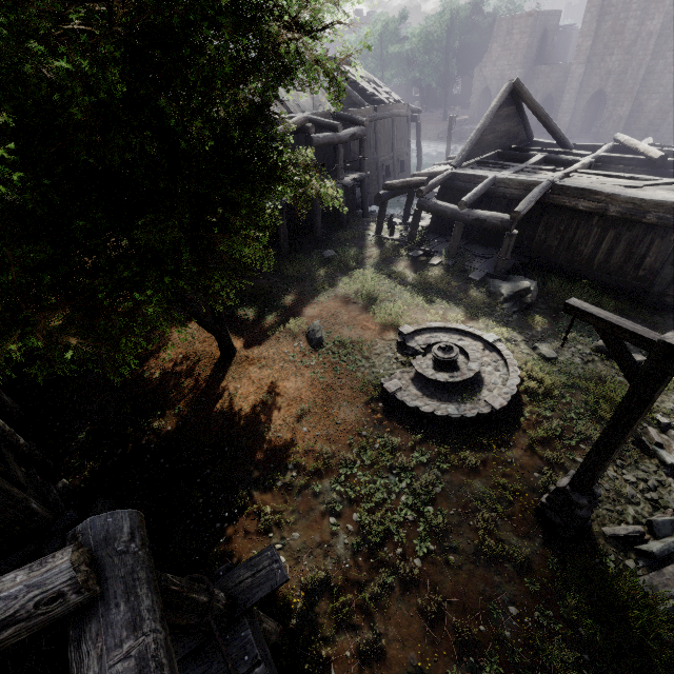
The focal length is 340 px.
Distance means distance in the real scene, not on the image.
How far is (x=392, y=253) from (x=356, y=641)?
47.4 feet

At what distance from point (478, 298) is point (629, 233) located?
559cm

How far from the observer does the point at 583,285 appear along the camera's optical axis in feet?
43.8

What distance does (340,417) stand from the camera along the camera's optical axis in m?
9.42

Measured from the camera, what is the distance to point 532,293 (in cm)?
1261

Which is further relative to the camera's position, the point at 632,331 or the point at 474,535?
the point at 474,535

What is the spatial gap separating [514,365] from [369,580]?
685 cm

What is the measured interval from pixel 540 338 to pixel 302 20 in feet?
36.2

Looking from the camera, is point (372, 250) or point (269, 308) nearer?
point (269, 308)

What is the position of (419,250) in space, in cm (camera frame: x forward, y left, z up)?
(1561, -383, 402)

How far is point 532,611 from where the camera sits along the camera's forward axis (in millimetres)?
5973

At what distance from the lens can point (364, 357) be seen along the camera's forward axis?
11297 mm

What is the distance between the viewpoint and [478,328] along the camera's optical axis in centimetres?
1224

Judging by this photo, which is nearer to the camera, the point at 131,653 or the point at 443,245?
the point at 131,653

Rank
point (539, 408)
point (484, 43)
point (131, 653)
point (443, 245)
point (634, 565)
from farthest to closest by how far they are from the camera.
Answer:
1. point (484, 43)
2. point (443, 245)
3. point (539, 408)
4. point (634, 565)
5. point (131, 653)

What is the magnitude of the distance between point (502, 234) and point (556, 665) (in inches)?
585

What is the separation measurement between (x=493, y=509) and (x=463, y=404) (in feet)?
8.54

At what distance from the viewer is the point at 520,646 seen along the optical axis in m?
5.63

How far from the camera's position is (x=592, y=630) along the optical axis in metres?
5.54

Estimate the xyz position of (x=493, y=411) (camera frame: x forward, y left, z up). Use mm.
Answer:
(8766, -4068, -1931)

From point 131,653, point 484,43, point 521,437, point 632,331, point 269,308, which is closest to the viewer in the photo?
point 131,653

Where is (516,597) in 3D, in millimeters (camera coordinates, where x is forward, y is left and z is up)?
(6133, -3268, -4743)

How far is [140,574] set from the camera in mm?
2662
